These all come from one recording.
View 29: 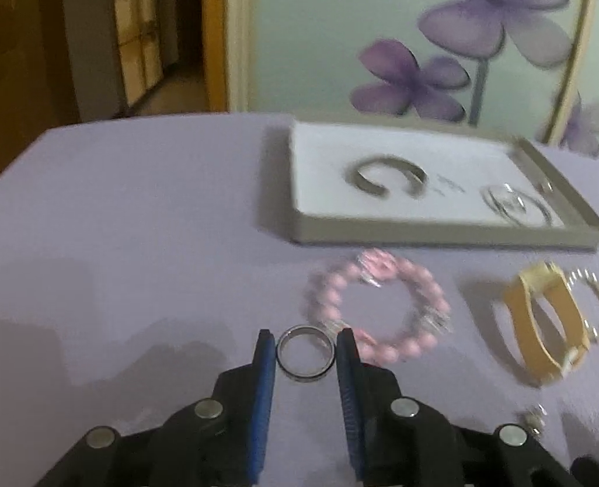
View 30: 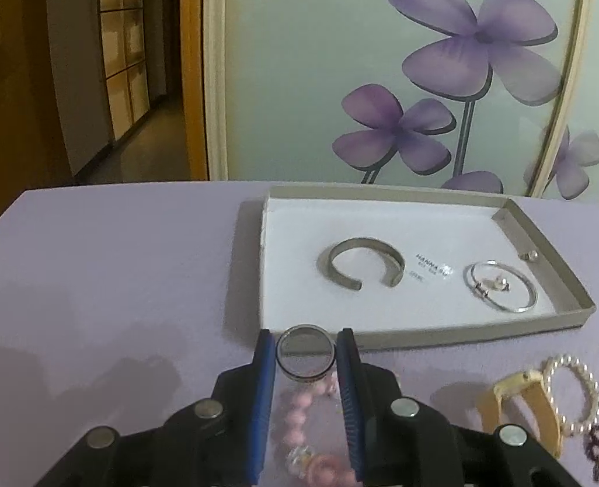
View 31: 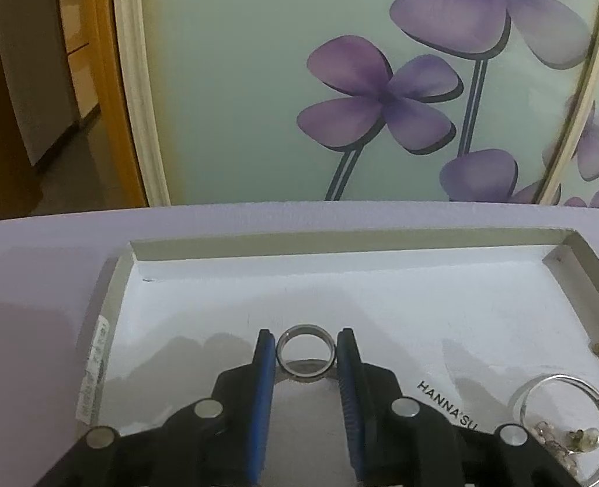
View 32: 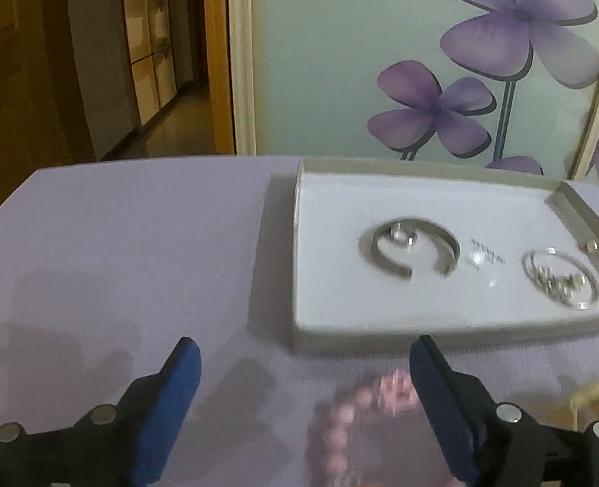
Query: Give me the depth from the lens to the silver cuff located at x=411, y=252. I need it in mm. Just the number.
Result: 259
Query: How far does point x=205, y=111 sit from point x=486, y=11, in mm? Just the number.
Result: 2674
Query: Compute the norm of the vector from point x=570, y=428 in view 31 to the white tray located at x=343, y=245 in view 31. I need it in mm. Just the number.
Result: 163
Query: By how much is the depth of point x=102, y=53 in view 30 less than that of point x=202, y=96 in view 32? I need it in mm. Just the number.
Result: 1211
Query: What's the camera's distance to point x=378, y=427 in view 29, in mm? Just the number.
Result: 72
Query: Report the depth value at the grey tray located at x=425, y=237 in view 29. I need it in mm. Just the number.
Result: 244
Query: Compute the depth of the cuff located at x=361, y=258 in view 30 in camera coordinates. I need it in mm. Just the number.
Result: 319
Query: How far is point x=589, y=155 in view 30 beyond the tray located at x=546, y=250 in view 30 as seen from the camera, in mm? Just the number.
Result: 475
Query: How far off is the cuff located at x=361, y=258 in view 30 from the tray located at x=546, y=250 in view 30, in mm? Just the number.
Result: 208
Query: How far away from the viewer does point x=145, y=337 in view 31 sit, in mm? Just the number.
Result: 161
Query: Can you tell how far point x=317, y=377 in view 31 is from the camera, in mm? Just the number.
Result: 149
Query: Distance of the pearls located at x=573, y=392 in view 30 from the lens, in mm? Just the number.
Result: 201
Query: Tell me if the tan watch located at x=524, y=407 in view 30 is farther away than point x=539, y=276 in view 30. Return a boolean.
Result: false
